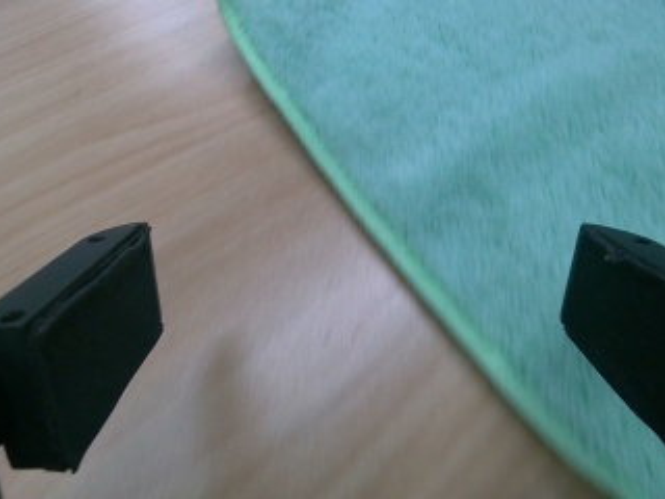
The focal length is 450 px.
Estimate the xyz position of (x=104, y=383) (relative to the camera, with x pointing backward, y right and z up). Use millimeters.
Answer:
(-73, -37, -22)

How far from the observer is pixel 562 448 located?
4.35 inches

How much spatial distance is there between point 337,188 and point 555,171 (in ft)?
0.234

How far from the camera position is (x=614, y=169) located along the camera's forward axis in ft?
0.480

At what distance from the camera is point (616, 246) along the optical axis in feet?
0.263

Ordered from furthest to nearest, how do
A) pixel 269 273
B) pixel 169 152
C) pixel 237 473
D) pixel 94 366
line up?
pixel 169 152, pixel 269 273, pixel 237 473, pixel 94 366

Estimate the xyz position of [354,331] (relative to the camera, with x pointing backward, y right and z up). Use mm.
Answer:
(-125, 6, -23)

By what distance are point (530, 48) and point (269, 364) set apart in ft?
0.497

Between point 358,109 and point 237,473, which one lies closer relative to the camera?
point 237,473

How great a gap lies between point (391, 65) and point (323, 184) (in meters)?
0.059

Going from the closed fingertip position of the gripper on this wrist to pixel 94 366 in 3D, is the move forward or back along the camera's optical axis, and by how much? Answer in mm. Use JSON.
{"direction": "back", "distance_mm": 43}

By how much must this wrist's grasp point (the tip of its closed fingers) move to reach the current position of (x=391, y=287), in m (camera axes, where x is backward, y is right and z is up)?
(-0.017, 0.007, -0.004)

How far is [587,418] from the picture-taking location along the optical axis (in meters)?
0.113

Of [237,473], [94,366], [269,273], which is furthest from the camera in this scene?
[269,273]

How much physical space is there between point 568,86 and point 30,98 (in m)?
0.200

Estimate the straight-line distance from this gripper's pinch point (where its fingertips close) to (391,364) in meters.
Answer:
0.025

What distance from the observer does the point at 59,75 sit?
17.4 cm

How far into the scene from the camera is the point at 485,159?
0.150 m

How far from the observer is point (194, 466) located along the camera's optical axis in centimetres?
11.1

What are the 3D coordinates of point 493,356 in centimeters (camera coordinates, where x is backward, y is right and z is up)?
(-12.1, 4.3, -2.9)

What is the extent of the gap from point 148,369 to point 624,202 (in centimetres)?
15.1

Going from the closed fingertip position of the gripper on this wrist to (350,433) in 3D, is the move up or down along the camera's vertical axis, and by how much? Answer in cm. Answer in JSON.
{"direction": "down", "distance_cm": 3.9}

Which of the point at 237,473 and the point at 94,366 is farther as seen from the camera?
the point at 237,473

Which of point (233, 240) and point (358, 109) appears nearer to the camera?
point (233, 240)

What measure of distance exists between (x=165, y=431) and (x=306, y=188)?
8.1 centimetres

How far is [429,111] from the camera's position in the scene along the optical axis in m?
0.160

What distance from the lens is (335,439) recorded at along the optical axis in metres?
0.113
